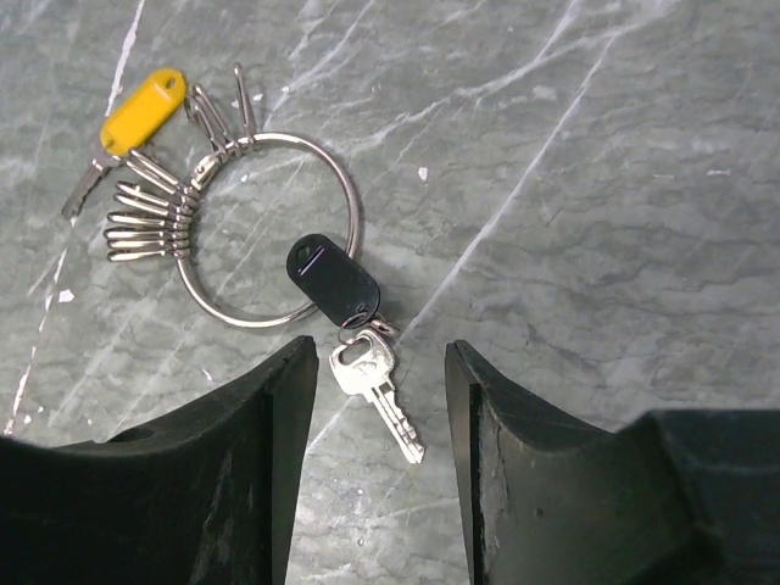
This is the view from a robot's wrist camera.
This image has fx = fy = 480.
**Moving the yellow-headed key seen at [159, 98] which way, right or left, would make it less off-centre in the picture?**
Right

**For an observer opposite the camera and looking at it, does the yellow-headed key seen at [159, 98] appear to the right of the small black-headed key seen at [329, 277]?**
Yes

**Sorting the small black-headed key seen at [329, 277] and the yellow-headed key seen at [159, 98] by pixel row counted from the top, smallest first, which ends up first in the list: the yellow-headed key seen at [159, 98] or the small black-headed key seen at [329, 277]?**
The yellow-headed key

